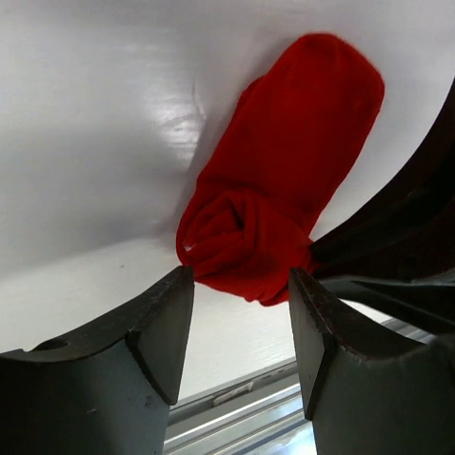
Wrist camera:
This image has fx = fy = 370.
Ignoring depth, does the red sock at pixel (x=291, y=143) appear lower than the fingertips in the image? No.
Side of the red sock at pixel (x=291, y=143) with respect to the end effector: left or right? Relative to my fingers, the red sock at pixel (x=291, y=143) is on my right.
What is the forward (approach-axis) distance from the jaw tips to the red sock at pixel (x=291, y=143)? Along the tool axis, the red sock at pixel (x=291, y=143) sits beyond the tool tip by 2.2 inches.
